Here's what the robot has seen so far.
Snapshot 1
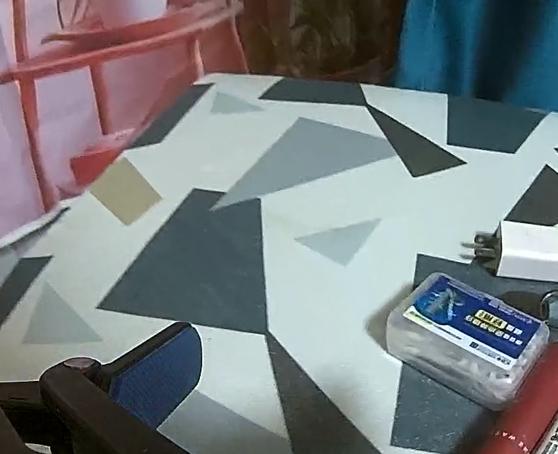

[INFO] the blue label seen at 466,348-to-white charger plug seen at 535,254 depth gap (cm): 5.7
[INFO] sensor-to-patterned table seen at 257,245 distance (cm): 38.4
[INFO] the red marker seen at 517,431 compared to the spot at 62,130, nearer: red marker seen at 517,431
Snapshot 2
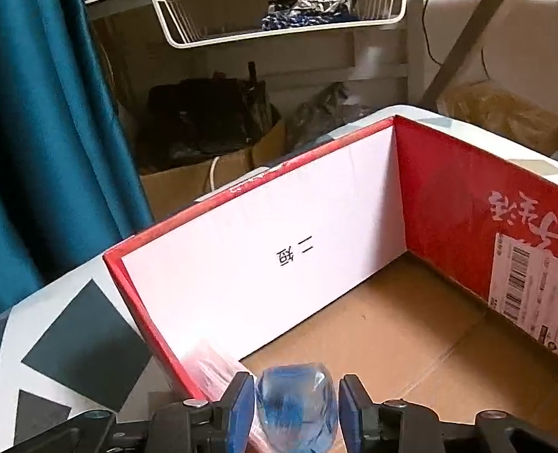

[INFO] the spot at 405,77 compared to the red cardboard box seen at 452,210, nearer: red cardboard box seen at 452,210
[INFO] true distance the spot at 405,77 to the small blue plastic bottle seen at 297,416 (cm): 117.4
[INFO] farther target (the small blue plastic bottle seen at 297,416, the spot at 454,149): spot at 454,149
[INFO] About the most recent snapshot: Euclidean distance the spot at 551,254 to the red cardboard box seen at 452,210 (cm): 7.9
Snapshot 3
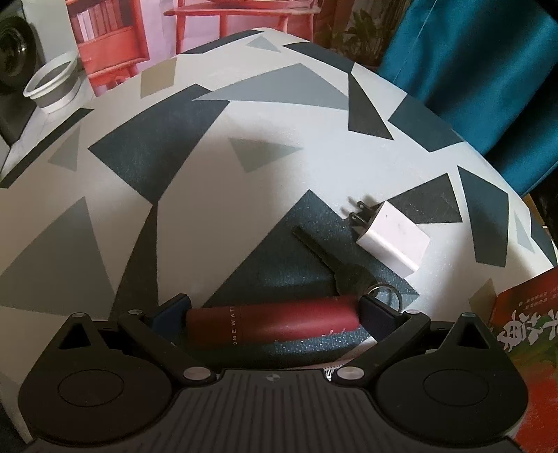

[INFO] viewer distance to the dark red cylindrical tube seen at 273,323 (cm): 12.8
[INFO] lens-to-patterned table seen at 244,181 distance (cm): 19.4
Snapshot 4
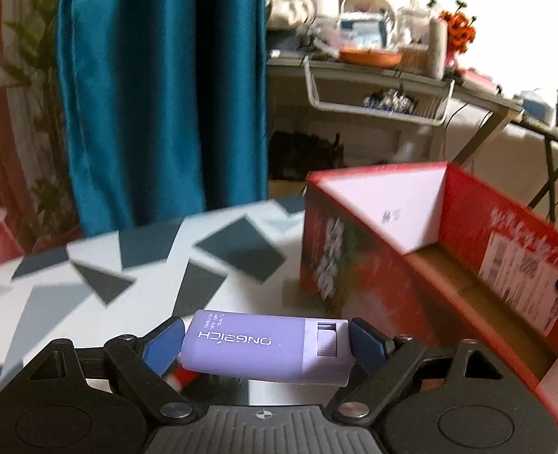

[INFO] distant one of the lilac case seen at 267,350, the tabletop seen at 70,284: tabletop
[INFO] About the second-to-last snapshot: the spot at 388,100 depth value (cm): 27.8
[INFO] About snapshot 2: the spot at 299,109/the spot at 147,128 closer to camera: spot at 147,128
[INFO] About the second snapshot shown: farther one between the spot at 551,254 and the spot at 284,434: spot at 551,254
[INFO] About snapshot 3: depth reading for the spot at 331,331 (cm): 13.3
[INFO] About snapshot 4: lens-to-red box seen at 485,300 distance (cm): 29.9
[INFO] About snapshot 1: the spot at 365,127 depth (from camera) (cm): 50.3
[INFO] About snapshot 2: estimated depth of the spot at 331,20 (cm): 60.4
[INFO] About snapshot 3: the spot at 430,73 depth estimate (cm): 26.6
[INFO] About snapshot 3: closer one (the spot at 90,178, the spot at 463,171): spot at 90,178
